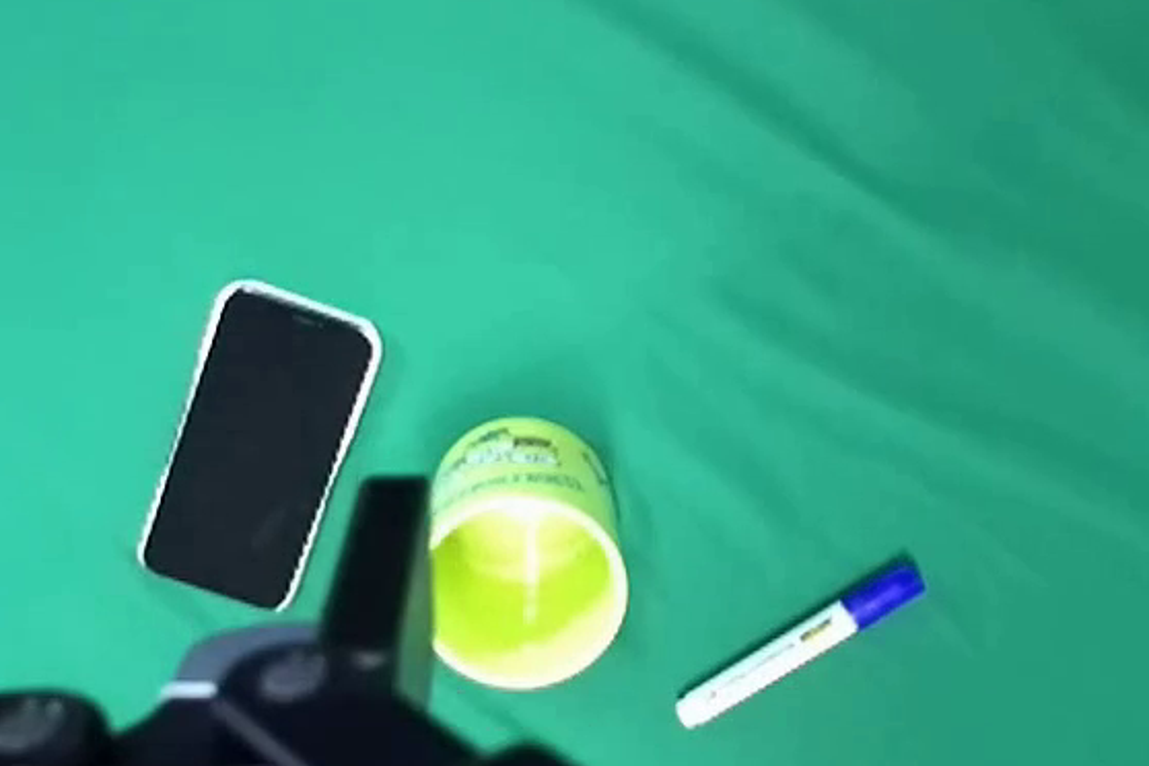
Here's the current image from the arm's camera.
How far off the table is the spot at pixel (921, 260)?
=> 0 mm
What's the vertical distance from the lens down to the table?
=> 648 mm
